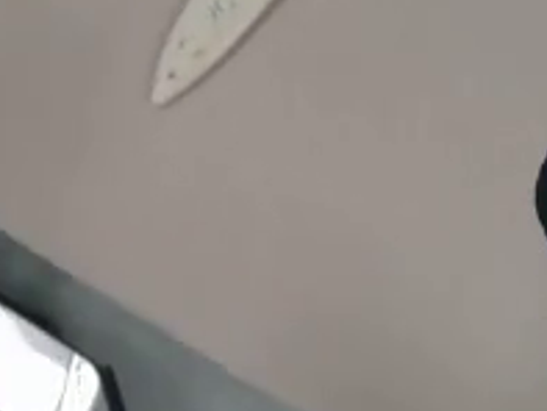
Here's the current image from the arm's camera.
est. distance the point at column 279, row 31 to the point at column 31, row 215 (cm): 11.8
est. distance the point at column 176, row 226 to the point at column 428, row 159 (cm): 9.7
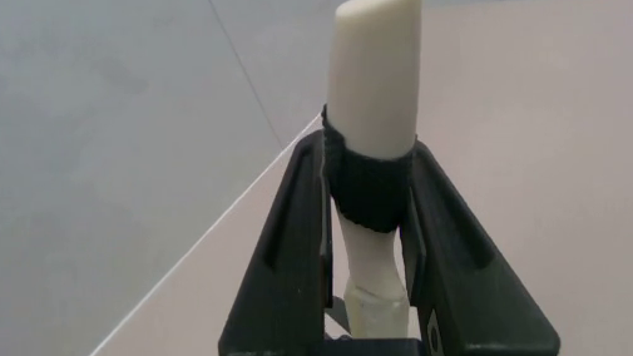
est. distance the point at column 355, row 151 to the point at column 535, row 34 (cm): 91.2
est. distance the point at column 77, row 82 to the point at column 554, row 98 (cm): 69.0
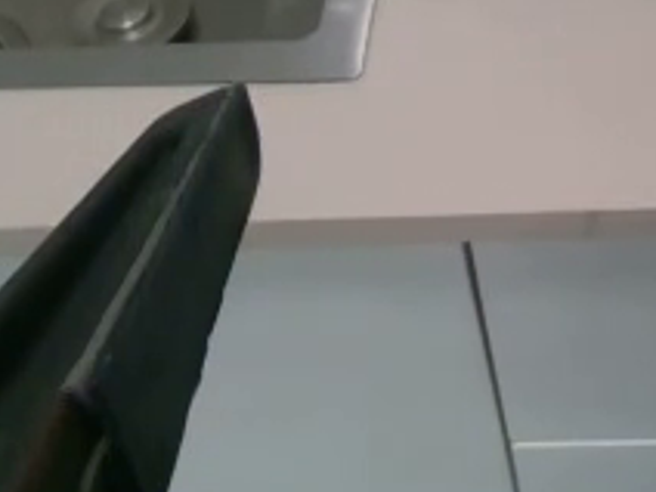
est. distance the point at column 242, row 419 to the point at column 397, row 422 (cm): 7.5
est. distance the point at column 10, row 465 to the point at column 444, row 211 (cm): 27.1
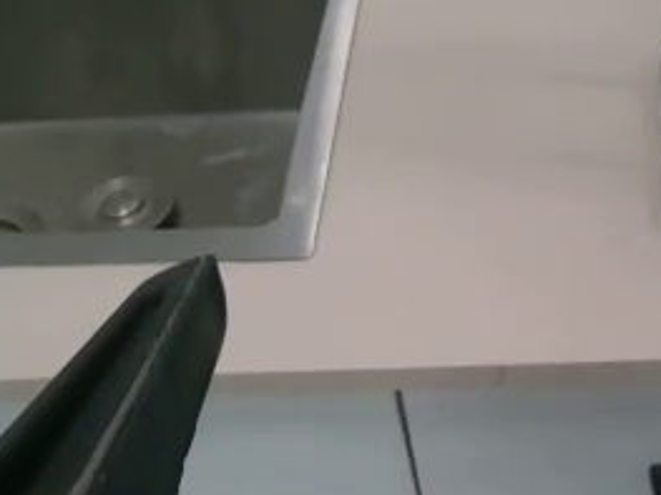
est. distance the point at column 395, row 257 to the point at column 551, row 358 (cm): 9.3
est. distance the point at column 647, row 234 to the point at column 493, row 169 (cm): 8.8
